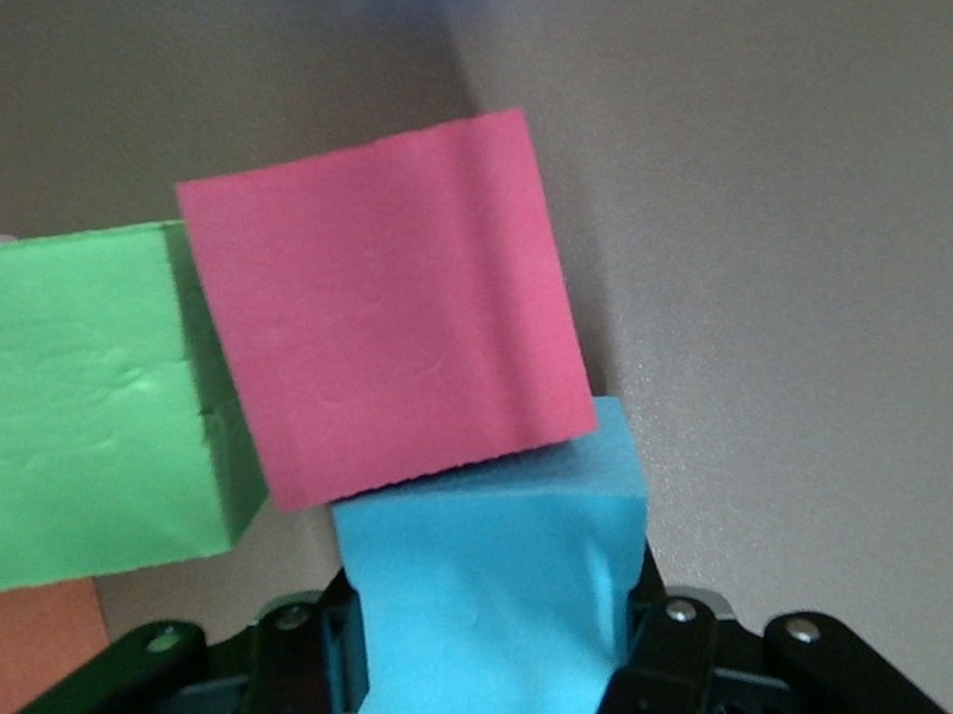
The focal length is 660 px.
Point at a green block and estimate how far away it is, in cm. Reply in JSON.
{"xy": [103, 409], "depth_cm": 10.4}
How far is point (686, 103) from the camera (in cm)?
17.3
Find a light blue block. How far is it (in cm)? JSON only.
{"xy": [496, 580], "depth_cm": 11.9}
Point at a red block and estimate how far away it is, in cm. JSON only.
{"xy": [384, 331], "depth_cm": 10.7}
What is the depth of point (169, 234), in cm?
10.5
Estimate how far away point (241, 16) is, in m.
0.156
